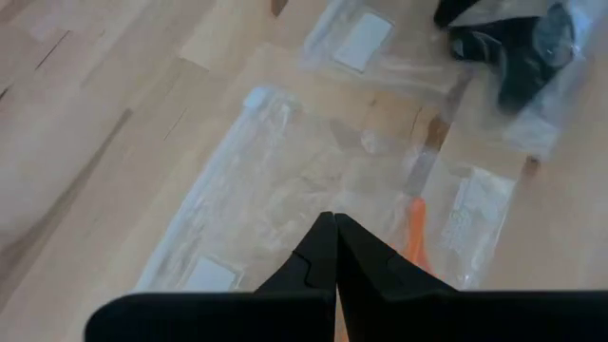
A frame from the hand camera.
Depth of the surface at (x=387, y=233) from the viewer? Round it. Approximately 17 centimetres
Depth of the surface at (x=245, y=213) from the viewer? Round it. Approximately 17 centimetres
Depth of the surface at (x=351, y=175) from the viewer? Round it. Approximately 17 centimetres
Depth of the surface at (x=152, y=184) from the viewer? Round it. Approximately 17 centimetres
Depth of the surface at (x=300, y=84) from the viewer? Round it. Approximately 19 centimetres
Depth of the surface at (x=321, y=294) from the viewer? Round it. Approximately 4 centimetres
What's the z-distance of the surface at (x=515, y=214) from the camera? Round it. Approximately 17 centimetres
